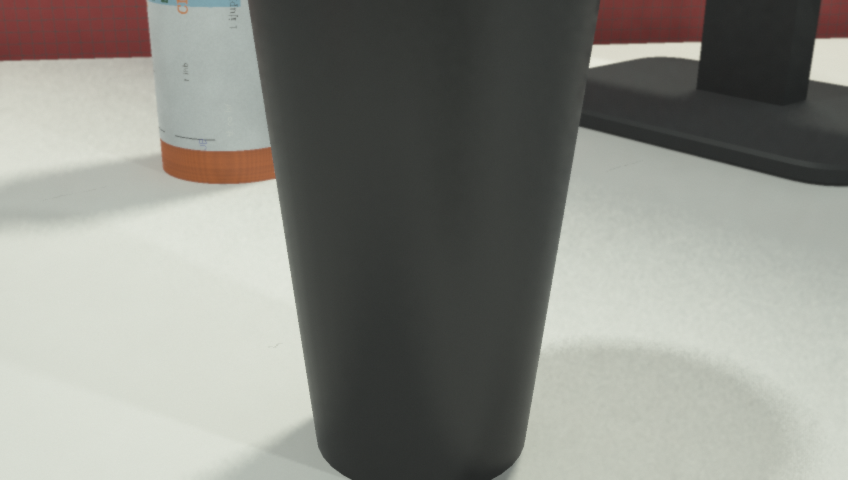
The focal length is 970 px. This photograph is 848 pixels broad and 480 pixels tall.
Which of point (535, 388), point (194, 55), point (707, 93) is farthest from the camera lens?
point (707, 93)

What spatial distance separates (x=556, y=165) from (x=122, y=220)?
235mm

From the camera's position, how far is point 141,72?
645mm

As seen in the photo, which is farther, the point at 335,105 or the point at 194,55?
the point at 194,55

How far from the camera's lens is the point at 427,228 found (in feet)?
0.61

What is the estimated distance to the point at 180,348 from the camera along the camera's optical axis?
28.0 centimetres

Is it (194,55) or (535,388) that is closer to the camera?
(535,388)

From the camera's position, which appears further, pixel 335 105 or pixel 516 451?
pixel 516 451

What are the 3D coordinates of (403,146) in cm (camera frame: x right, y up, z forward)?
(-0.4, 1.7, 17.9)

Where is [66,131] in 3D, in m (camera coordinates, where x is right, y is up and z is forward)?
(-0.186, 0.056, 0.503)

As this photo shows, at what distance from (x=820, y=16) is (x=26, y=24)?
2.117 feet

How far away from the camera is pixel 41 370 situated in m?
0.27

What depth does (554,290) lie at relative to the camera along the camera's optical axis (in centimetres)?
32.0

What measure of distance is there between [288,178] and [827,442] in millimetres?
146

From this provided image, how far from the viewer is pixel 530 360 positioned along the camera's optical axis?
21.6cm

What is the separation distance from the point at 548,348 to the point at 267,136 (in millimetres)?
191

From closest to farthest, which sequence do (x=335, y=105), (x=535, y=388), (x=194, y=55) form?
1. (x=335, y=105)
2. (x=535, y=388)
3. (x=194, y=55)

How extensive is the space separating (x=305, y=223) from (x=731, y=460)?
116 millimetres

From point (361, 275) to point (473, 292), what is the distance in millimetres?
23

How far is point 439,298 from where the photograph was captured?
19.3cm

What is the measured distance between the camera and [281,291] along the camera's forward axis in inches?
12.51

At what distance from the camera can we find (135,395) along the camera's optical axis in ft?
0.84

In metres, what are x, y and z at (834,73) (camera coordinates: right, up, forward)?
(0.279, 0.113, 0.658)
